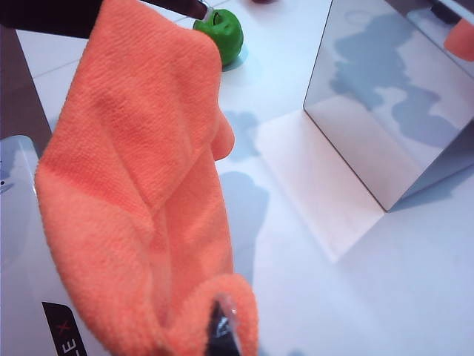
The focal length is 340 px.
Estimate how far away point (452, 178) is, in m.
0.446
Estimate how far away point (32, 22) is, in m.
0.197
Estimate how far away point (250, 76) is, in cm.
55.8
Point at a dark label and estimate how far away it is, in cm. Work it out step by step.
Position in the image: (63, 326)
Endpoints: (51, 333), (76, 325)
Span in the image = √((76 - 51)² + (333 - 325)²) = 26 px
Physical span ≈ 2.8 cm
Distance from the camera = focal length · physical span / span in the image = 340 · 2.8 / 26 = 36.6 cm
